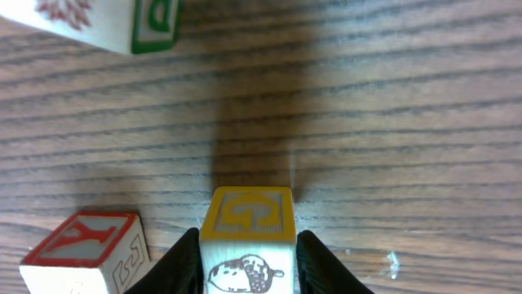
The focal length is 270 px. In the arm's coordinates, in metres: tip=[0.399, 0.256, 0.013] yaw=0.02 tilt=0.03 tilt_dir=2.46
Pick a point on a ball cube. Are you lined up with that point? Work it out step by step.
Ball cube: pixel (247, 237)
Going straight down, the gripper lands at: (258, 243)
Offset right in the picture ≈ -0.003 m
Offset up in the picture ≈ 0.014 m
Picture right, in the arm's axes = (cos(yaw), sin(yaw)) = (cos(0.02), sin(0.02)) = (1.000, 0.020)
Picture up, in the arm's axes = (-sin(yaw), cos(yaw)) = (-0.020, 1.000)
Move = offset right × picture right + offset up × picture up = -0.003 × (1.000, 0.020) + 0.014 × (-0.020, 1.000) = (-0.003, 0.014) m
New position = tip + move = (0.399, 0.256) + (-0.003, 0.014) = (0.396, 0.270) m
Length of the move = √((-0.003)² + 0.014²) = 0.014 m
Lined up (within 0.02 m)? 0.014 < 0.02, so yes
